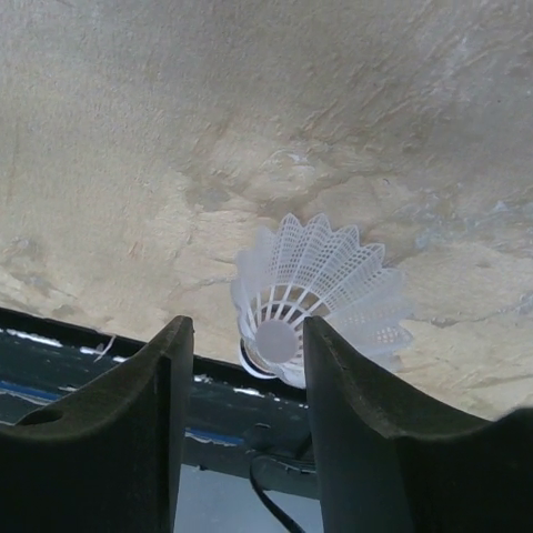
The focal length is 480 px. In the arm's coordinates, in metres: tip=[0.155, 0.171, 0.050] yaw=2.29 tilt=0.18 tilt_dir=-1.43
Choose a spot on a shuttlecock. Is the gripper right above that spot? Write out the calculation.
Shuttlecock: pixel (311, 274)
Where the gripper would land: (266, 231)
Offset right in the image ~ 0.019 m
Offset up in the image ~ -0.015 m
Image right, in the arm's axes = (cos(yaw), sin(yaw)) = (cos(2.29), sin(2.29)) = (-0.659, 0.752)
Image up, in the arm's axes = (-sin(yaw), cos(yaw)) = (-0.752, -0.659)
Move = offset right * image right + offset up * image up = 0.019 * (-0.659, 0.752) + (-0.015) * (-0.752, -0.659) = (-0.001, 0.024) m
New position = tip + move = (0.155, 0.171) + (-0.001, 0.024) = (0.154, 0.195) m
Length of the move = sqrt((-0.001)**2 + 0.024**2) = 0.024 m
Lined up (within 0.02 m)? 0.024 >= 0.02, so no
